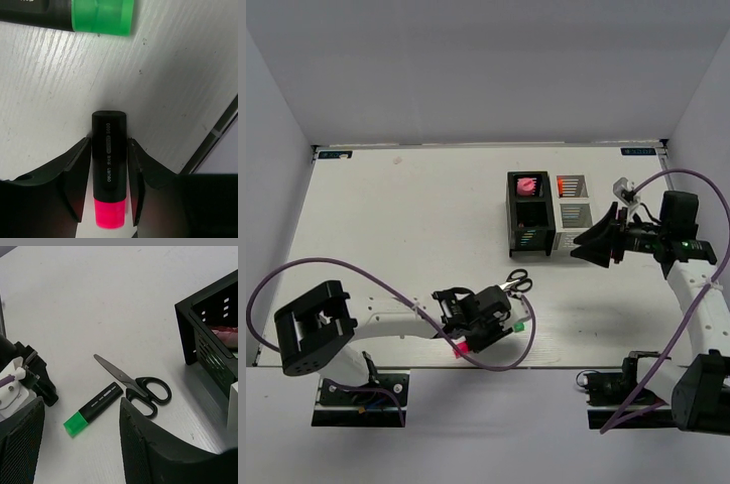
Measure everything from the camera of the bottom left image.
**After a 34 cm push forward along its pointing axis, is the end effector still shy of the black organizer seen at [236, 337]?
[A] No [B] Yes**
[A] No

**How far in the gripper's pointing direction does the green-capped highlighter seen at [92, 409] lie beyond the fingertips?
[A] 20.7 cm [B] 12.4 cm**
[B] 12.4 cm

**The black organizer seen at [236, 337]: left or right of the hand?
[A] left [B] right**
[B] right

